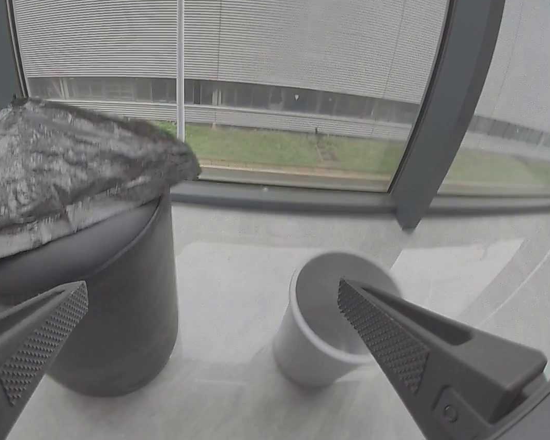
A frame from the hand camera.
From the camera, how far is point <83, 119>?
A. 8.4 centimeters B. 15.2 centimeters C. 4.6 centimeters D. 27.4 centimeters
D.
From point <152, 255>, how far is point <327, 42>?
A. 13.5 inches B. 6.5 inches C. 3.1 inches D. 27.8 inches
D.
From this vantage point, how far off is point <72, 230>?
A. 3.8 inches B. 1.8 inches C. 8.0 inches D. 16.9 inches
C.
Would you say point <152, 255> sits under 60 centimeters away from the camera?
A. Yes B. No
A.
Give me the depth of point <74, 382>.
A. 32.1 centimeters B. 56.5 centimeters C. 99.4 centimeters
A.
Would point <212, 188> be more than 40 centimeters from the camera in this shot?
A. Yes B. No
A.
